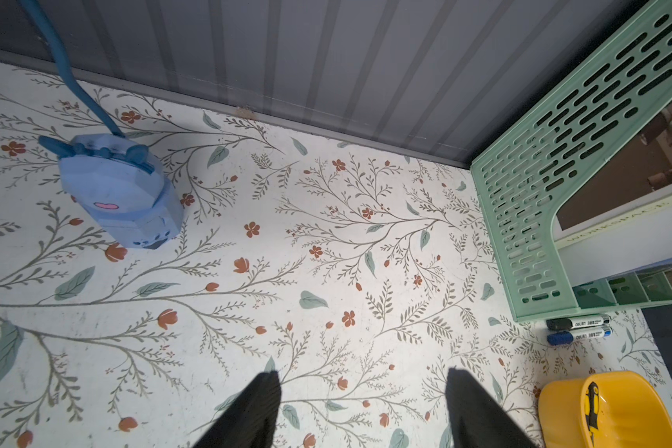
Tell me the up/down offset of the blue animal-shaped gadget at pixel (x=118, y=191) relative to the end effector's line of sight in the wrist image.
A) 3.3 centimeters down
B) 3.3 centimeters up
B
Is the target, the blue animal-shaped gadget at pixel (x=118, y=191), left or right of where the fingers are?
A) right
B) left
B
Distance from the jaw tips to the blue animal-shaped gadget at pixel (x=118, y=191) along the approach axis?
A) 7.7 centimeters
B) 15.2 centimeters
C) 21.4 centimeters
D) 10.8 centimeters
D
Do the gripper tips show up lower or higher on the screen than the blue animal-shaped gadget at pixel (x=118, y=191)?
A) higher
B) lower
B
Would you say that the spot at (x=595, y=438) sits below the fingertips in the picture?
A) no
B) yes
B
